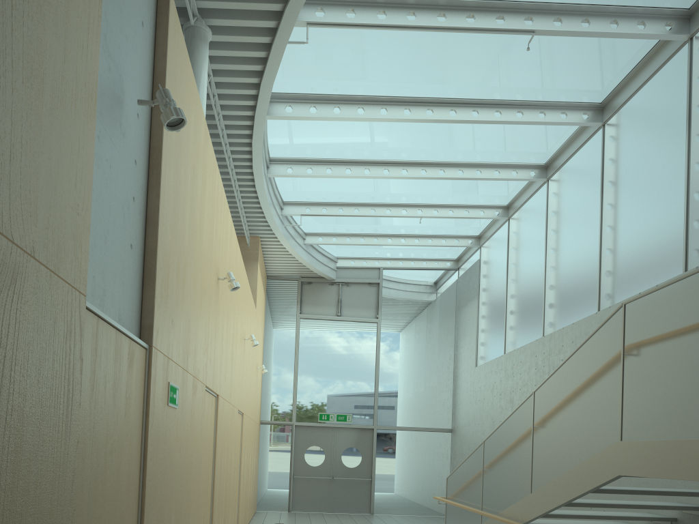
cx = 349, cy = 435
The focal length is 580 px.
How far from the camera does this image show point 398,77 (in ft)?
22.7

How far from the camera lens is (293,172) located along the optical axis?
9003 millimetres

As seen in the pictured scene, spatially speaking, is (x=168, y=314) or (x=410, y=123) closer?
(x=168, y=314)

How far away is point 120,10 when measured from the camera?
106 inches

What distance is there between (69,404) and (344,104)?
6748 millimetres

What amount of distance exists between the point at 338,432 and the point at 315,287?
11.8 ft

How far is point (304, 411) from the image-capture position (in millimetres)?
14039

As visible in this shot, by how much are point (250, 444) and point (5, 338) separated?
934 cm

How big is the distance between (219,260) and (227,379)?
1.56m

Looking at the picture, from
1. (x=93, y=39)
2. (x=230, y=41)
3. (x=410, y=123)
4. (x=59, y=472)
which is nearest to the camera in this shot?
(x=59, y=472)

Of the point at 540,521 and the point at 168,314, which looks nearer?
the point at 168,314

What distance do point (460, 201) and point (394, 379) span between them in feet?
15.3

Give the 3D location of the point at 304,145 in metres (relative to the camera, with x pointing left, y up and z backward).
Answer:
(0.66, 4.27, -8.53)

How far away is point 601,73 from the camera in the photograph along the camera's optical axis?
6952mm

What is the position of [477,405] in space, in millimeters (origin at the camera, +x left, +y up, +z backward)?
(-2744, 641, -12435)

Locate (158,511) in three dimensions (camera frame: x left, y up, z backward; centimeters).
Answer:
(118, -47, -358)

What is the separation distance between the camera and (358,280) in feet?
46.6

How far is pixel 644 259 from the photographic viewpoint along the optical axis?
666 centimetres

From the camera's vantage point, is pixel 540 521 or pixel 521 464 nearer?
pixel 521 464

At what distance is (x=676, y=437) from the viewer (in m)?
3.57

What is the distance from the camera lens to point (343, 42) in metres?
6.26

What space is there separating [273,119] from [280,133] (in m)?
0.87

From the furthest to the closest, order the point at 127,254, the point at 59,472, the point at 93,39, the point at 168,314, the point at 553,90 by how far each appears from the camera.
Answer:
1. the point at 553,90
2. the point at 168,314
3. the point at 127,254
4. the point at 93,39
5. the point at 59,472
